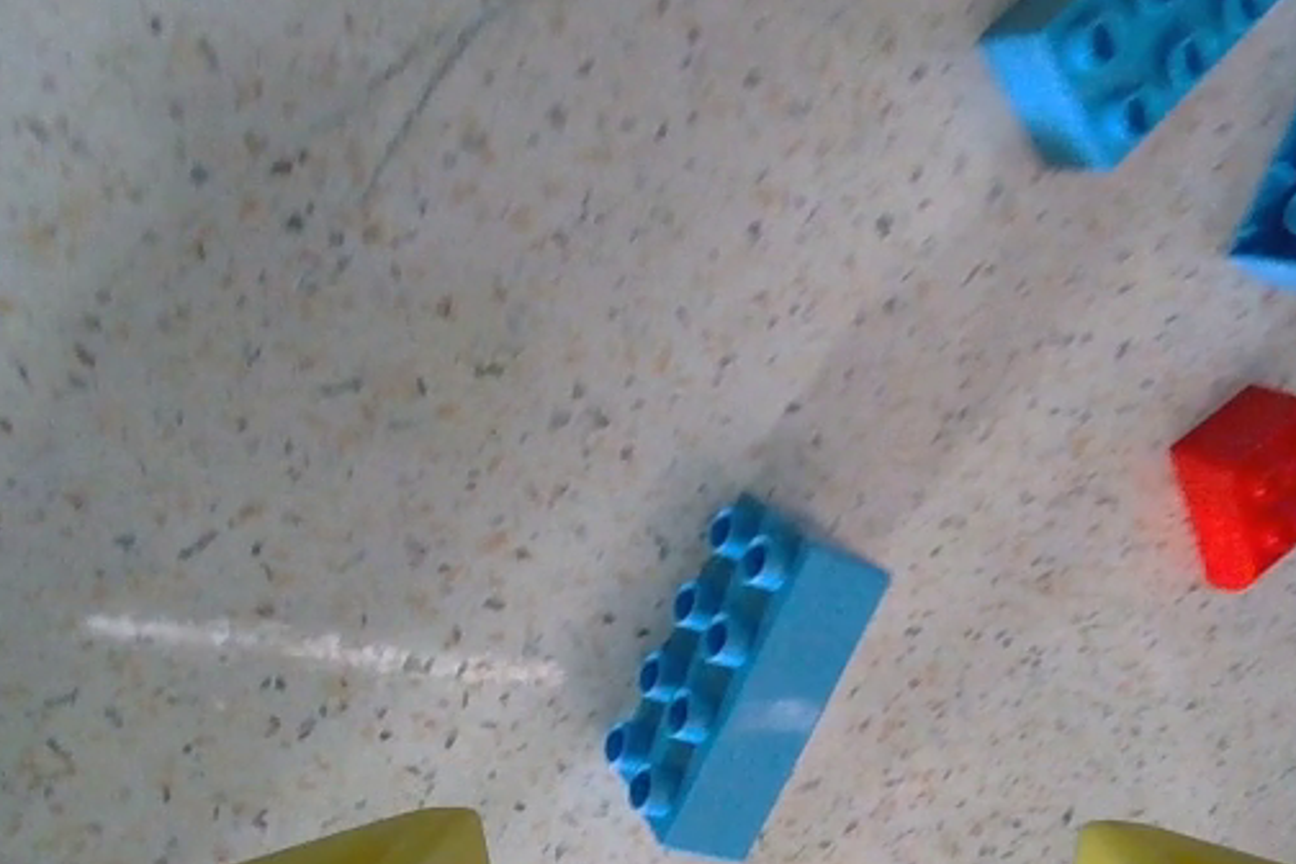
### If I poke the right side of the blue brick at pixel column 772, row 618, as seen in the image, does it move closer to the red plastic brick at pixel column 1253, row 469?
no

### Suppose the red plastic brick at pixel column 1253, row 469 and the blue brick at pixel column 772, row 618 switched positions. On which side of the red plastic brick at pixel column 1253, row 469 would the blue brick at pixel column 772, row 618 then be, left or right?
right

